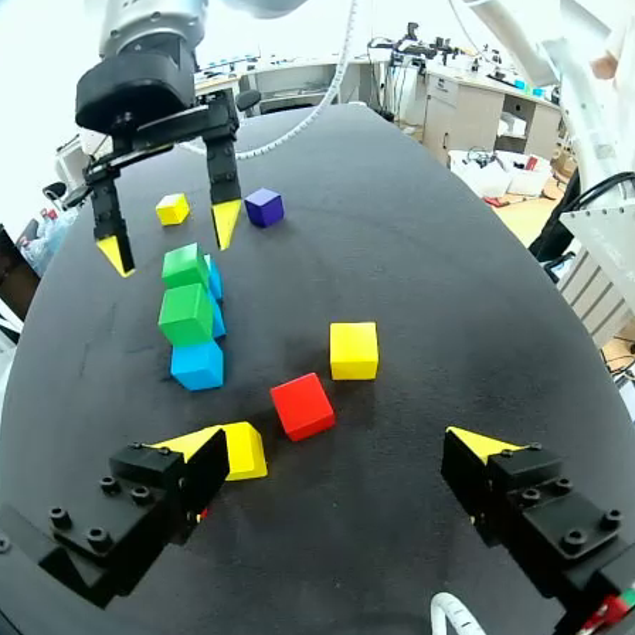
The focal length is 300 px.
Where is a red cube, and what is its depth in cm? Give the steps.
Pixel: (299, 400)
Edge pixels: (279, 417), (326, 398)
Apparent size = √((326 - 279)² + (417 - 398)²) = 51 px
True size ≈ 3.0 cm
Depth = focal length · true size / apparent size = 300 · 3.0 / 51 = 17.6 cm
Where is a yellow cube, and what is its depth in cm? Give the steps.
Pixel: (353, 340)
Edge pixels: (354, 323), (354, 379)
Apparent size = 379 - 323 = 56 px
True size ≈ 3.8 cm
Depth = focal length · true size / apparent size = 300 · 3.8 / 56 = 20.4 cm
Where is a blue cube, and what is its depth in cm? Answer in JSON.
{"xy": [196, 366], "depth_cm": 18.6}
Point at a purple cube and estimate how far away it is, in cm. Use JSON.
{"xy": [265, 203], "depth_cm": 29.3}
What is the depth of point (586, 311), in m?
0.446
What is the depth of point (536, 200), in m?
1.750
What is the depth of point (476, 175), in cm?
155.2
